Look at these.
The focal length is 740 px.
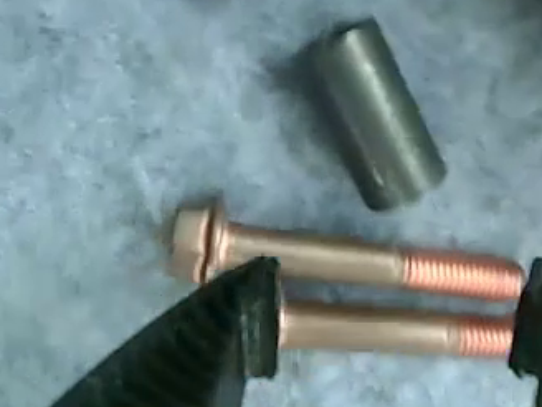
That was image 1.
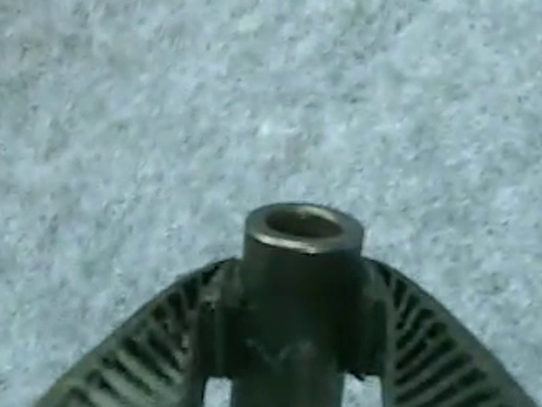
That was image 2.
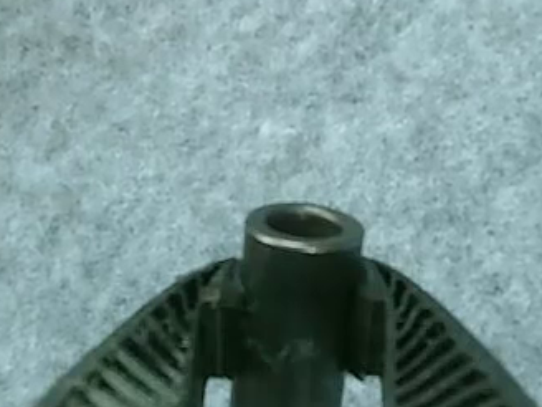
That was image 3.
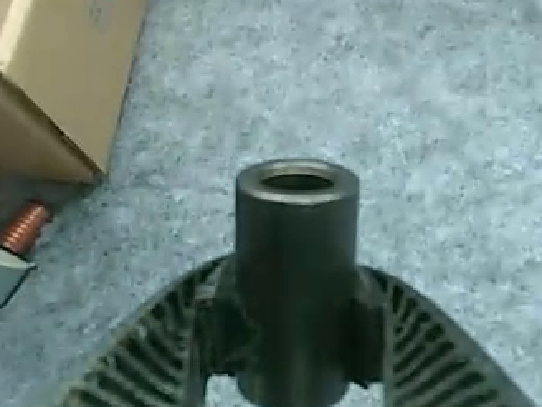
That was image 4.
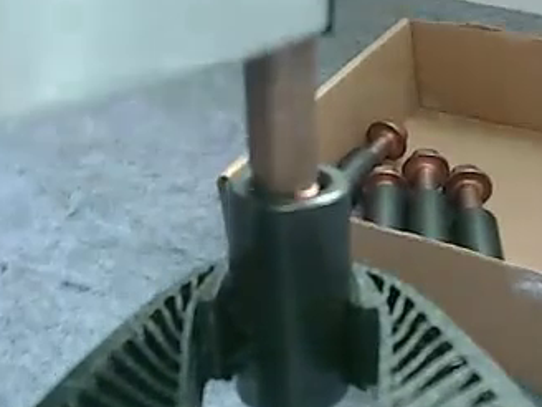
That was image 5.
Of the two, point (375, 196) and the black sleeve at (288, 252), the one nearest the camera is the black sleeve at (288, 252).
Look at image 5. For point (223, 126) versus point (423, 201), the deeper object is point (223, 126).
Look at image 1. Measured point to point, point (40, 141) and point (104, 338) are 5cm apart.
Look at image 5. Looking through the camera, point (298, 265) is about 11cm away.
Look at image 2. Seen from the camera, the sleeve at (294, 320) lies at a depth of 11cm.
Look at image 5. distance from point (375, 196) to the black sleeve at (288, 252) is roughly 19cm
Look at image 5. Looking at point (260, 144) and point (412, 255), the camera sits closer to point (260, 144).
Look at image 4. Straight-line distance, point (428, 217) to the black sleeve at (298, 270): 9cm.
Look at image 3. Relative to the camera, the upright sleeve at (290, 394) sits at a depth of 11cm.
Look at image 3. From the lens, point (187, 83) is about 19cm away.
